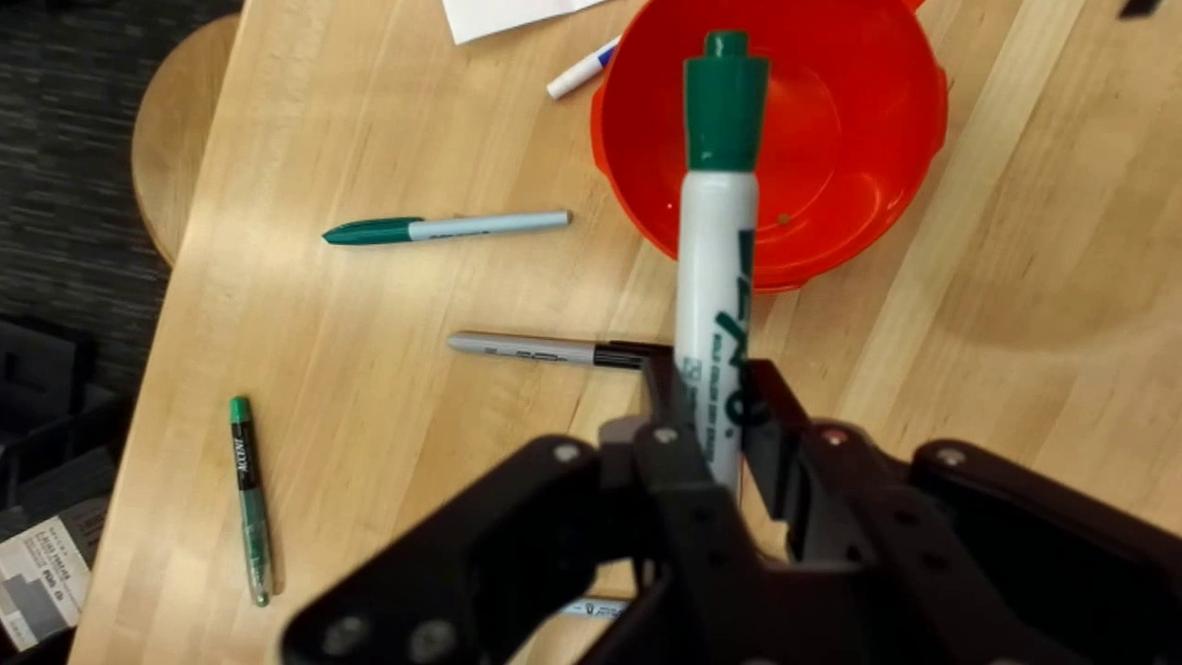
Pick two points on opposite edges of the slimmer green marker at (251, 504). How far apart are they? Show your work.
Real span ≈ 13.2 cm
Edges: (240, 396), (263, 605)
Apparent span = √((263 − 240)² + (605 − 396)²) = 210 px
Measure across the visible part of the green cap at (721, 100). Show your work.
Real span ≈ 1.7 cm
Edges: (685, 99), (763, 102)
Apparent span = √((763 − 685)² + (102 − 99)²) = 78 px
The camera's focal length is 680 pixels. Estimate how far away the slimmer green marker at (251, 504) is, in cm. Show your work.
Depth = focal length × real span ÷ apparent span = 680 × 13.2 ÷ 210 = 42.7 cm
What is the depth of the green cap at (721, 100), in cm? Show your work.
Depth = focal length × real span ÷ apparent span = 680 × 1.7 ÷ 78 = 14.8 cm
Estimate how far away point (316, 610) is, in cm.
8.3
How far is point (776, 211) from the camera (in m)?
0.358
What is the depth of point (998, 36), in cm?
34.3
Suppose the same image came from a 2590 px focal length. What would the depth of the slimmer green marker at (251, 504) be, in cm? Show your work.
Depth = focal length × real span ÷ apparent span = 2590 × 13.2 ÷ 210 = 162.8 cm
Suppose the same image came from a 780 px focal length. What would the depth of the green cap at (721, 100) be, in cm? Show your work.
Depth = focal length × real span ÷ apparent span = 780 × 1.7 ÷ 78 = 17.0 cm
